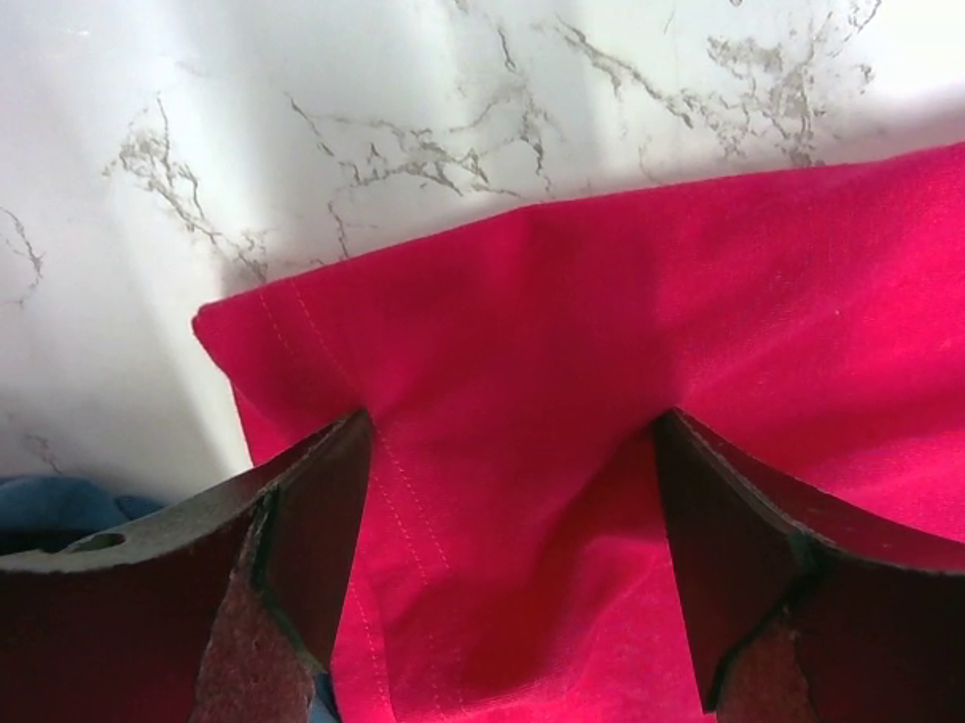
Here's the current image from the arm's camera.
Question: How far forward is the red cloth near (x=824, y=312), measured from the fingertips along where the gripper points in centimeters? Roughly is fine.
Answer: 1

Question: Does the extended centerline of the gripper come within 3 cm of the red cloth? Write 1 for yes and 0 for no.
Answer: 0

